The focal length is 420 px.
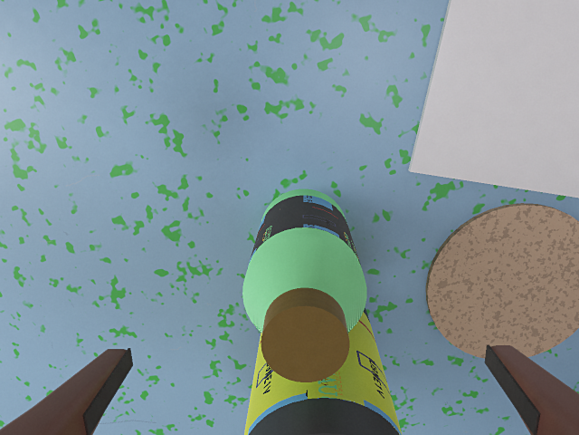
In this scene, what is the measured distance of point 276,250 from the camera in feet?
0.55

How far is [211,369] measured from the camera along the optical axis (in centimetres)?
28.4

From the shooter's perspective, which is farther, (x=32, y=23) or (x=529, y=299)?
(x=529, y=299)

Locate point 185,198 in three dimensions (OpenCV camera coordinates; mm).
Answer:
(-61, -11, 248)

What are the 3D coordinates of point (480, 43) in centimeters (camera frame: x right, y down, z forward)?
(9.8, -8.8, 21.5)

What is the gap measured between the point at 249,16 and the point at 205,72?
0.119 ft

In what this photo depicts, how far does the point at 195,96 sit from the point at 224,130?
23mm

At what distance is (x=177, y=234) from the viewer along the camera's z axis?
0.837 feet

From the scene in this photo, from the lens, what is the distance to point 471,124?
22.7 cm

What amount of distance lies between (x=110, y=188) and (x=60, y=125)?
43mm

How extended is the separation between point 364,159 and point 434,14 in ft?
0.26

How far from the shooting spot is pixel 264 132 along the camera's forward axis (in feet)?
0.77

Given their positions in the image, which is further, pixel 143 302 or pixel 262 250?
pixel 143 302

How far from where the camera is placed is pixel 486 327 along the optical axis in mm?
264

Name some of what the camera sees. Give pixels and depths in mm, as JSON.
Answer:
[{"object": "tile", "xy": [505, 96], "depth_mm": 222}, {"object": "coaster", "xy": [507, 280], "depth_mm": 254}, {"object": "bottle", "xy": [304, 285], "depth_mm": 152}]

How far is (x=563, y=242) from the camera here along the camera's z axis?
0.806 feet

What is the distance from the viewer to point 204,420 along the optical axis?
29.7cm

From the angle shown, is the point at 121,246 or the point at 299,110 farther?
the point at 121,246
